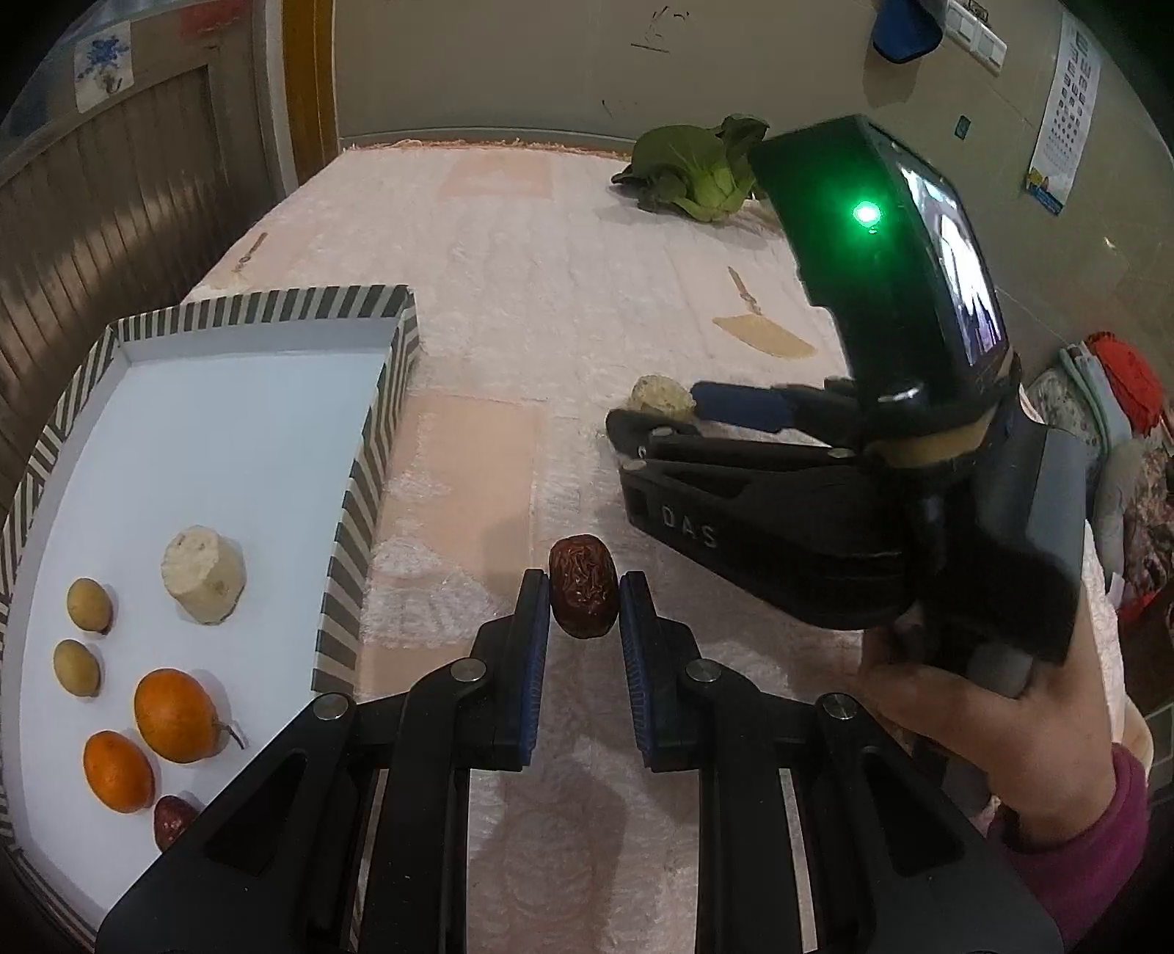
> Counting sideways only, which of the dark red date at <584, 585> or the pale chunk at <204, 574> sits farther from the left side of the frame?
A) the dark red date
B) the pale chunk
A
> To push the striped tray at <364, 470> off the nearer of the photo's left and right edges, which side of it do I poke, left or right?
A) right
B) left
A
